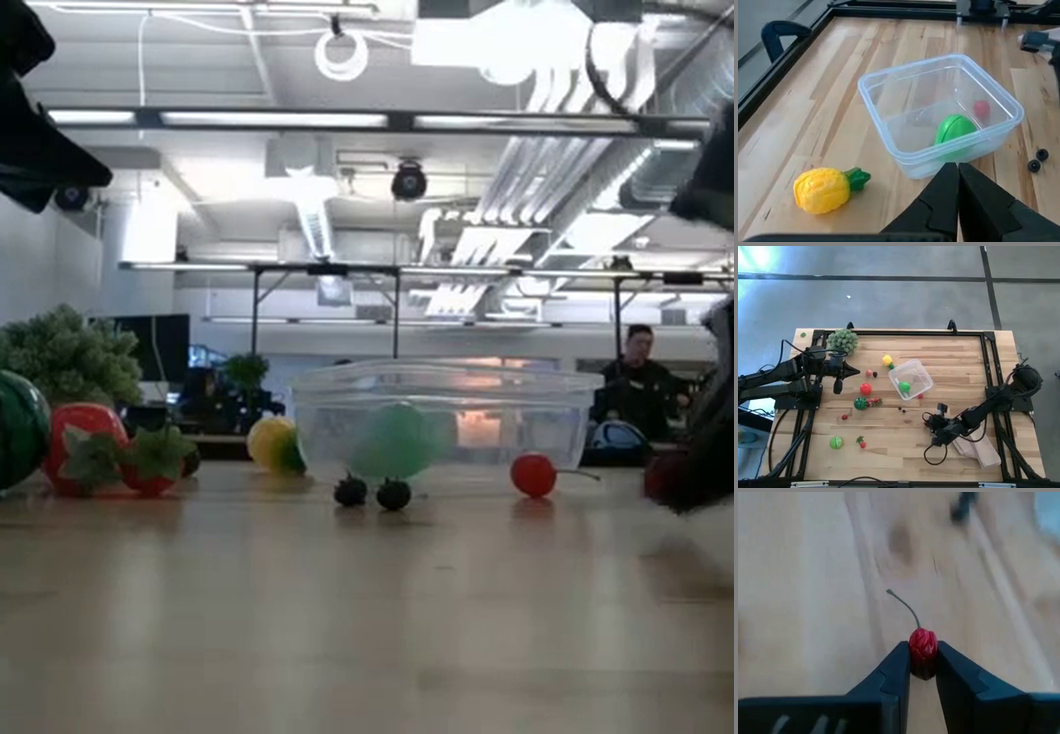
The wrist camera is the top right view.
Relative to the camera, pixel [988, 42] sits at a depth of 58.9 centimeters.
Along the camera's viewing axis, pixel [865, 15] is 72.3 centimeters out.
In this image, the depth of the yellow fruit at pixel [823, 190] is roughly 30.0 centimeters.
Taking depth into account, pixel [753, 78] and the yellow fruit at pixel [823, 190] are 234.7 centimeters apart.
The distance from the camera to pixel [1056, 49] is 38.2 centimeters.
